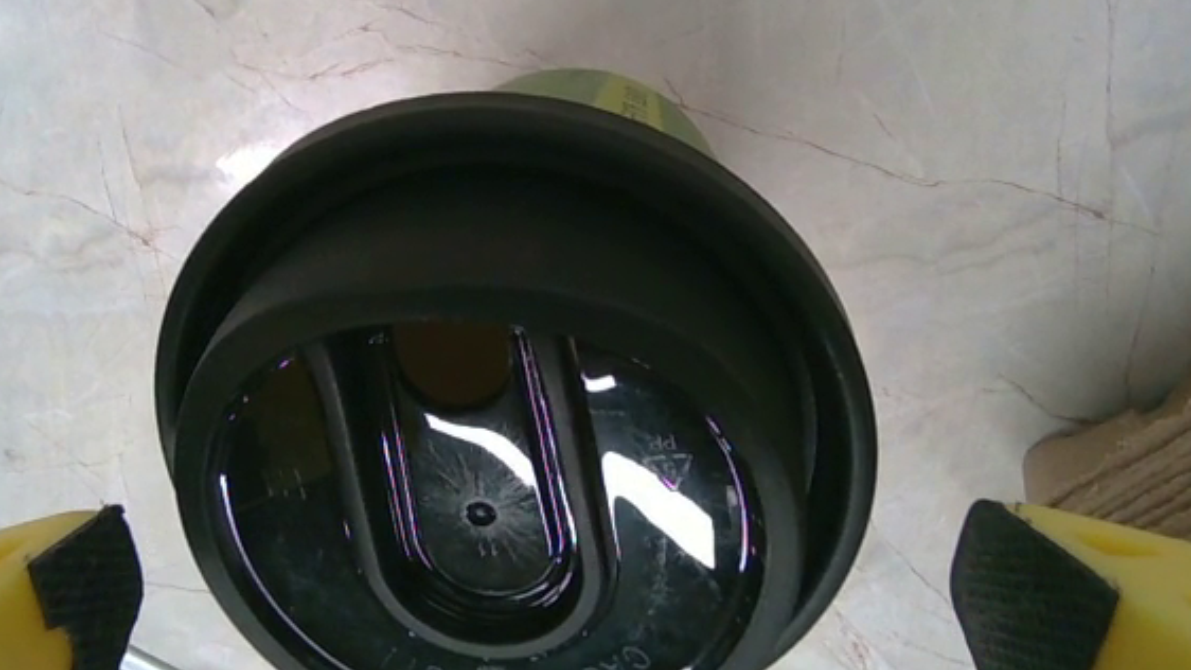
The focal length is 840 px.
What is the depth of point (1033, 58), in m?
0.18
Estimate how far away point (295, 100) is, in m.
0.21
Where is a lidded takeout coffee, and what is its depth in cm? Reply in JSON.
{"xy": [499, 361], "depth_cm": 8.6}
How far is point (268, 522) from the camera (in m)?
0.10
